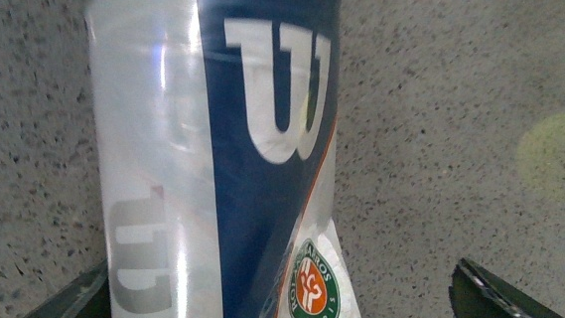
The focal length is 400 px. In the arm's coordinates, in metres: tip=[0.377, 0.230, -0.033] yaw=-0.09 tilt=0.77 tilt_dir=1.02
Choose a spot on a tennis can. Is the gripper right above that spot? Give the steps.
Tennis can: pixel (228, 185)
Going straight down, the gripper lands at: (209, 256)
Error right in the image ≈ -0.023 m (measured in the arm's xy plane; from this camera angle, the point appears right of the landing spot)
Error up in the image ≈ 0.017 m
Image right, in the arm's axes = (cos(yaw), sin(yaw)) = (cos(-0.09), sin(-0.09)) = (0.996, -0.090)
Image up, in the arm's axes = (-sin(yaw), cos(yaw)) = (0.090, 0.996)
Move = error right × image right + error up × image up = -0.023 × (0.996, -0.090) + 0.017 × (0.090, 0.996) = (-0.021, 0.019) m
Goal = tip + move = (0.377, 0.230) + (-0.021, 0.019) = (0.356, 0.249) m
Length of the move = √((-0.021)² + 0.019²) = 0.028 m
Lined up (within 0.02 m)? 0.028 ≥ 0.02, so no
